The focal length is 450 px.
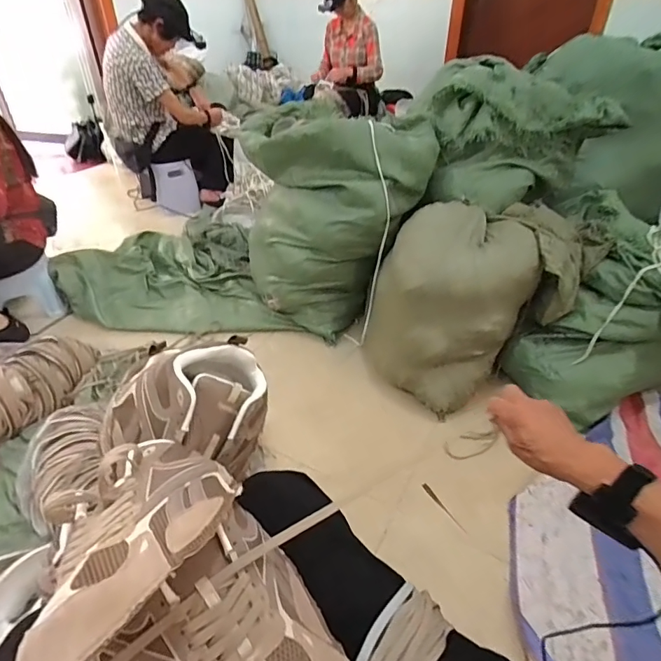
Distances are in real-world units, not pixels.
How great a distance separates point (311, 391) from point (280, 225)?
0.52 meters

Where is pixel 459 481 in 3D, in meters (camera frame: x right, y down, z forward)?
(0.297, 0.347, 1.024)

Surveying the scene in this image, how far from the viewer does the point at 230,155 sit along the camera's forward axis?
2403mm

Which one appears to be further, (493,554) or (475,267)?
(475,267)

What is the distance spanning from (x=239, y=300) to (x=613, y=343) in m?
1.16

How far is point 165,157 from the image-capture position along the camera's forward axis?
2.25 meters

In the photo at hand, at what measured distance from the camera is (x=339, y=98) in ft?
8.64

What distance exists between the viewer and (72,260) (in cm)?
157.0

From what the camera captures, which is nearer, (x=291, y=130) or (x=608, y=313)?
(x=608, y=313)

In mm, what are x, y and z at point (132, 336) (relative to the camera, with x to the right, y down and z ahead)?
(-670, 20, 1510)

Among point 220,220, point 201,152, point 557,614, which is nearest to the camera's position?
point 557,614

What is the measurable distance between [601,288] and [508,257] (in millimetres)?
247

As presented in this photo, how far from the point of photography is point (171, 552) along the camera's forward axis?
0.30 m

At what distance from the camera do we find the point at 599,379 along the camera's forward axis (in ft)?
3.58

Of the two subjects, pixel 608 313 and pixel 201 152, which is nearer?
pixel 608 313

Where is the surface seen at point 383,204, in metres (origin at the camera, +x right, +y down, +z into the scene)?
(0.139, -0.331, 1.173)

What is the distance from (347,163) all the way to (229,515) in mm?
1024

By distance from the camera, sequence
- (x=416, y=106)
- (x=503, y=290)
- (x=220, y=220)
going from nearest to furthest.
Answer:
(x=503, y=290), (x=416, y=106), (x=220, y=220)

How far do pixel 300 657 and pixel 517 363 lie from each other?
1005mm

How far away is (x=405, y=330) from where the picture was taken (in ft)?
3.84

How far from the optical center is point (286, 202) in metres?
1.30

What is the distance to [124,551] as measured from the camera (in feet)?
1.00

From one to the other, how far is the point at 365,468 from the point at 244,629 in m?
0.74
